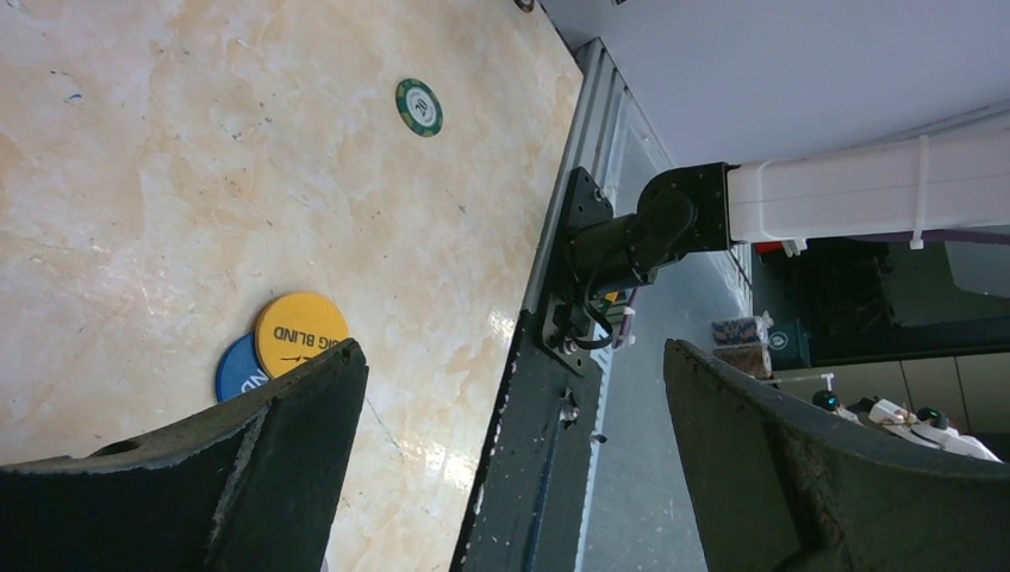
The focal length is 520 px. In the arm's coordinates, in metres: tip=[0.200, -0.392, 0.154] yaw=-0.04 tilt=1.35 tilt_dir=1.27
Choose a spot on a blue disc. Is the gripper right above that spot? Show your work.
Blue disc: pixel (243, 375)
Going straight down, the gripper lands at: (284, 399)
Offset right in the image ≈ -0.022 m
Offset up in the image ≈ 0.007 m
Image right, in the arm's axes = (cos(yaw), sin(yaw)) = (cos(-0.04), sin(-0.04)) = (0.999, -0.040)
Image up, in the arm's axes = (-sin(yaw), cos(yaw)) = (0.040, 0.999)
Move = offset right × image right + offset up × image up = -0.022 × (0.999, -0.040) + 0.007 × (0.040, 0.999) = (-0.022, 0.008) m
Goal = tip + move = (0.200, -0.392) + (-0.022, 0.008) = (0.178, -0.384) m
Length of the move = √((-0.022)² + 0.008²) = 0.023 m
Lined up (within 0.02 m)? 0.023 ≥ 0.02, so no
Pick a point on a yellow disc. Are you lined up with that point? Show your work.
Yellow disc: pixel (299, 324)
Going straight down, the gripper lands at: (284, 399)
Offset right in the image ≈ -0.002 m
Offset up in the image ≈ 0.034 m
Image right, in the arm's axes = (cos(yaw), sin(yaw)) = (cos(-0.04), sin(-0.04)) = (0.999, -0.040)
Image up, in the arm's axes = (-sin(yaw), cos(yaw)) = (0.040, 0.999)
Move = offset right × image right + offset up × image up = -0.002 × (0.999, -0.040) + 0.034 × (0.040, 0.999) = (-0.001, 0.034) m
Goal = tip + move = (0.200, -0.392) + (-0.001, 0.034) = (0.199, -0.358) m
Length of the move = √((-0.001)² + 0.034²) = 0.034 m
Lined up (within 0.02 m)? 0.034 ≥ 0.02, so no
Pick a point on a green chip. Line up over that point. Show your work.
Green chip: pixel (418, 106)
Going straight down, the gripper lands at: (284, 399)
Offset right in the image ≈ 0.057 m
Offset up in the image ≈ 0.200 m
Image right, in the arm's axes = (cos(yaw), sin(yaw)) = (cos(-0.04), sin(-0.04)) = (0.999, -0.040)
Image up, in the arm's axes = (-sin(yaw), cos(yaw)) = (0.040, 0.999)
Move = offset right × image right + offset up × image up = 0.057 × (0.999, -0.040) + 0.200 × (0.040, 0.999) = (0.065, 0.198) m
Goal = tip + move = (0.200, -0.392) + (0.065, 0.198) = (0.265, -0.194) m
Length of the move = √(0.065² + 0.198²) = 0.208 m
Lined up already (within 0.02 m)? 0.208 ≥ 0.02, so no
